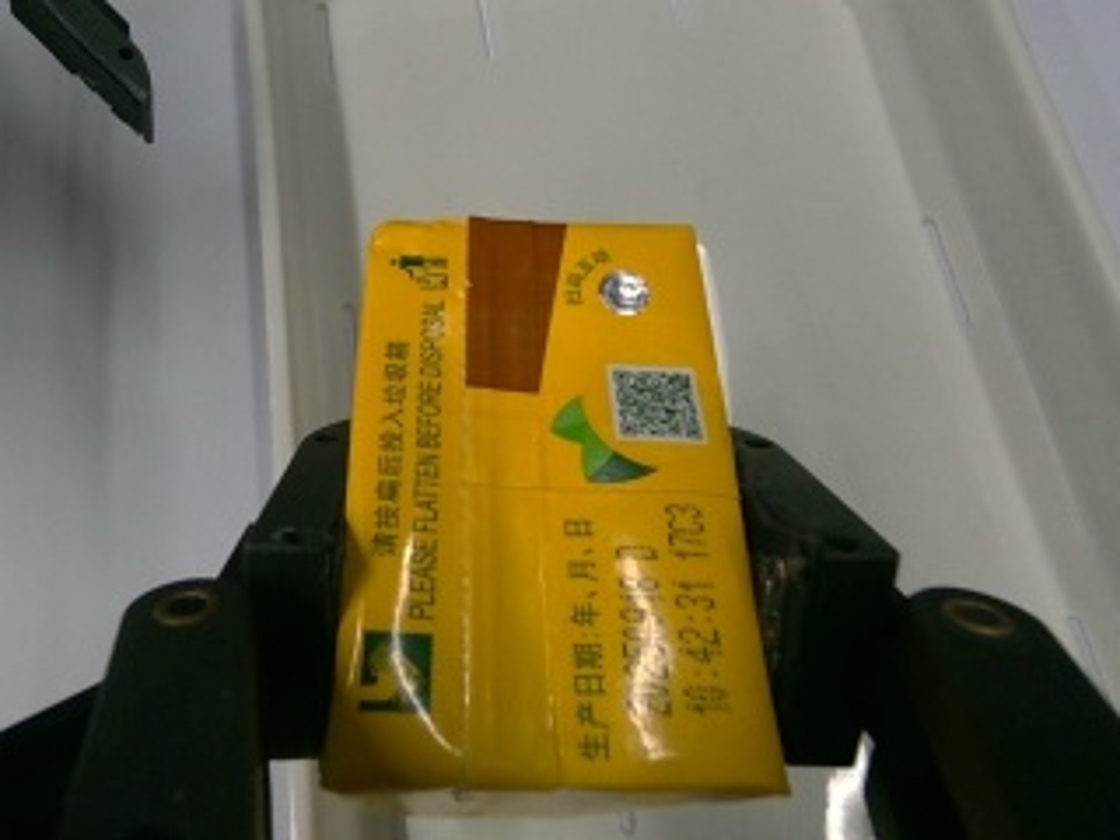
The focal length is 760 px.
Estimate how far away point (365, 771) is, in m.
0.07
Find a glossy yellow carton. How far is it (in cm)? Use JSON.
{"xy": [547, 666], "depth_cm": 7.2}
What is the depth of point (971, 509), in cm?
19.5
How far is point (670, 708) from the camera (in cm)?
7.0
